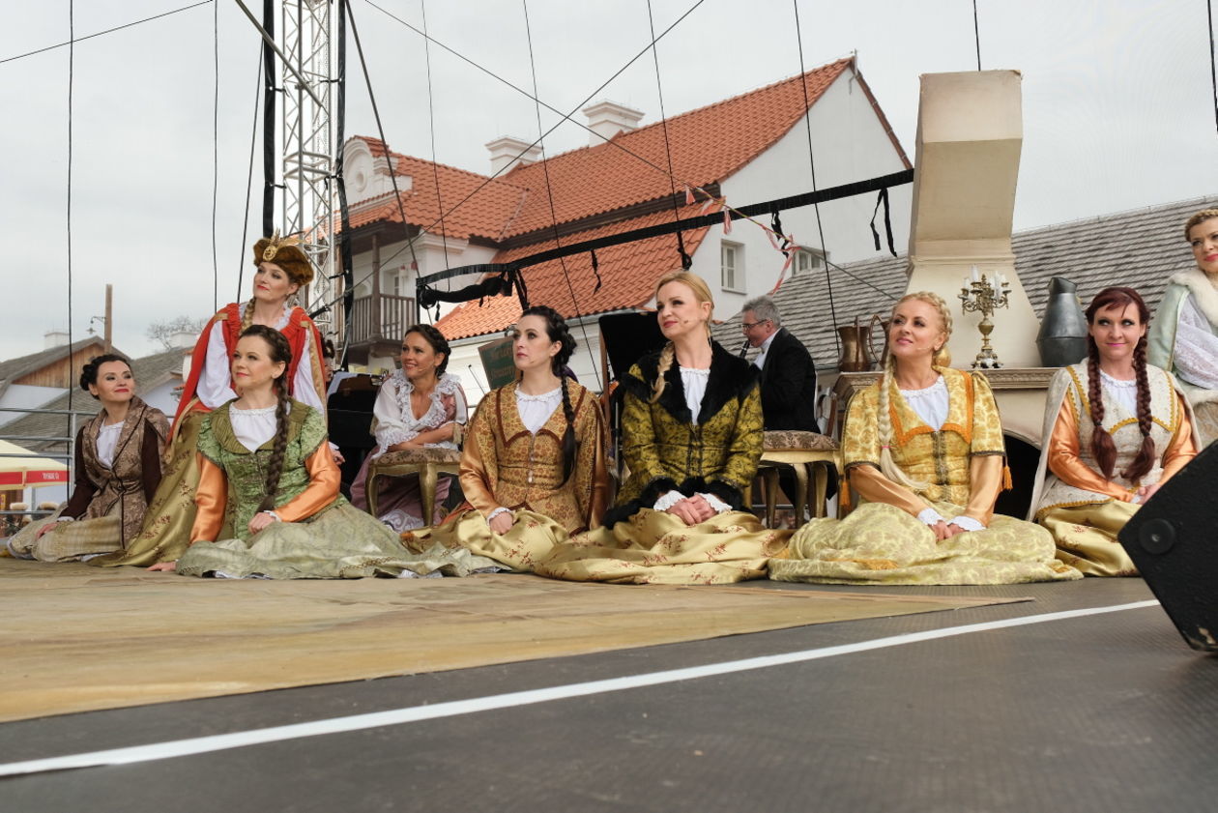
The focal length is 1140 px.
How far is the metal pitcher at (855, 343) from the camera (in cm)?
727.7
